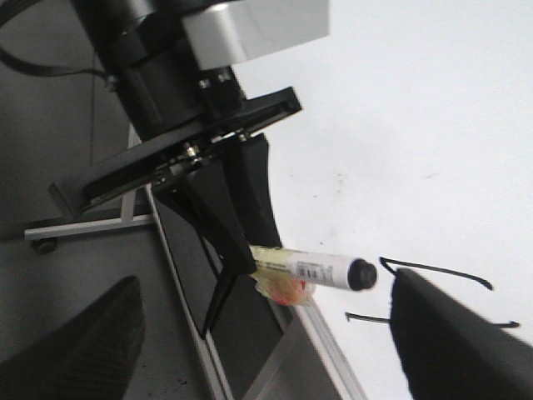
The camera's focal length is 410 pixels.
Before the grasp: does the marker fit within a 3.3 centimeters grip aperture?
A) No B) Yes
B
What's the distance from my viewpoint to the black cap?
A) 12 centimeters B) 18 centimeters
B
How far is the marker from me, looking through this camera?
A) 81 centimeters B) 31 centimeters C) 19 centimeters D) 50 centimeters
C
